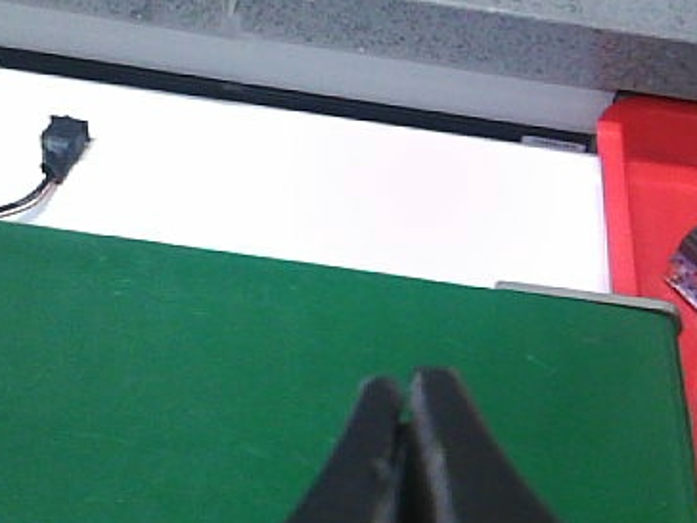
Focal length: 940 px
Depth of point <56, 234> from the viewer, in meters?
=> 0.395 m
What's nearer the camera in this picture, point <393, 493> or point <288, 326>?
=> point <393, 493>
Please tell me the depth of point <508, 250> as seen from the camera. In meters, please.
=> 0.502 m
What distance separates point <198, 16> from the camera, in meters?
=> 0.514 m
